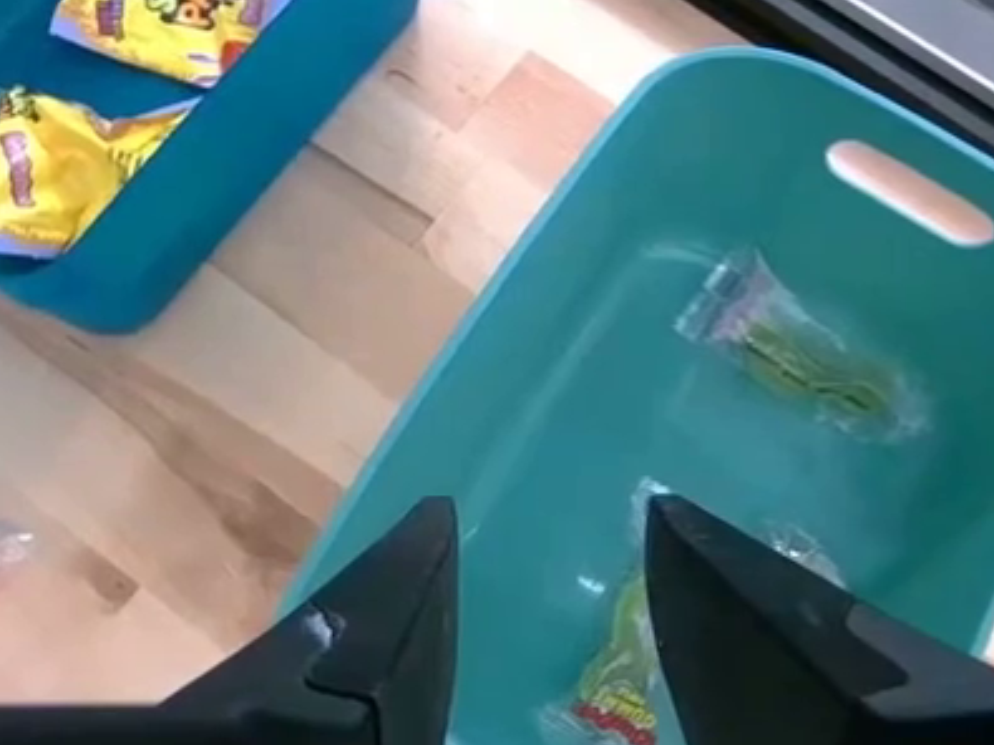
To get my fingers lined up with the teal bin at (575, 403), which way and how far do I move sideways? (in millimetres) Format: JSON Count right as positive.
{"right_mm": 14}

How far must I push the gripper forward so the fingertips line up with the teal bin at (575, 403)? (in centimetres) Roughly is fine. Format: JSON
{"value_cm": 14}

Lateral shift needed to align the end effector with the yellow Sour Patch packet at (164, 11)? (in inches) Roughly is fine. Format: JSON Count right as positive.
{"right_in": -5}

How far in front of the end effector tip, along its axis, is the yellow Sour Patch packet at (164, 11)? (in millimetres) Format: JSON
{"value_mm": 207}

